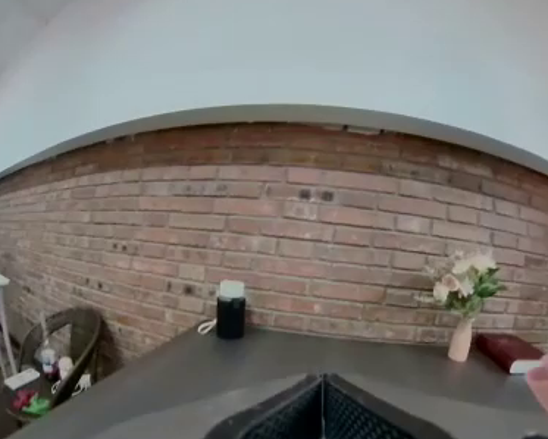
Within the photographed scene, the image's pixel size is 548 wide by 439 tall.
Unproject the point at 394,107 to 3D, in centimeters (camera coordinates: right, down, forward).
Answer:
(31.5, -32.4, 53.9)

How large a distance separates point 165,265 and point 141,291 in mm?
169

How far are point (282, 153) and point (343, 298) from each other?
51.6 centimetres

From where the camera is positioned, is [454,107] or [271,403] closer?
[271,403]

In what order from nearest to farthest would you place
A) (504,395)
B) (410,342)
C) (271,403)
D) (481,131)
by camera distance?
(271,403) → (504,395) → (481,131) → (410,342)

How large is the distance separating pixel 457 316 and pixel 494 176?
52.0 centimetres

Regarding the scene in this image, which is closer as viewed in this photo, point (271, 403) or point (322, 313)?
point (271, 403)

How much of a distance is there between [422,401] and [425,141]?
0.758 m

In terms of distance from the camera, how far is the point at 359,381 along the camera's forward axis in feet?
1.220

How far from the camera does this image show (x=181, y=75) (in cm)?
73.1

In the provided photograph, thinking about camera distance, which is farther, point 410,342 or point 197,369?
point 410,342

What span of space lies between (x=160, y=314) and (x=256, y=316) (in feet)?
1.311

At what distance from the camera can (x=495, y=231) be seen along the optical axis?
529 mm

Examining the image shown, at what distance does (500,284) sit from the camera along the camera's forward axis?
1.628ft

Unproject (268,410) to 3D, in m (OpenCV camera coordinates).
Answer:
(-0.005, 0.069, 0.063)

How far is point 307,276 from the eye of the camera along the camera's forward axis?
0.671 m

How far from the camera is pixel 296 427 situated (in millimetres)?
69

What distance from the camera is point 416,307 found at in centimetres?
56.7

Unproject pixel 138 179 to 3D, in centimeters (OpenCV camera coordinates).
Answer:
(-55.9, -17.7, 89.3)

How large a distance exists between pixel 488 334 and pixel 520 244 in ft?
1.167

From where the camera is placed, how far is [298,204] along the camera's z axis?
2.327 ft

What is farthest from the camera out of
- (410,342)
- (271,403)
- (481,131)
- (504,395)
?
(410,342)

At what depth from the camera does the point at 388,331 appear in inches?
22.77
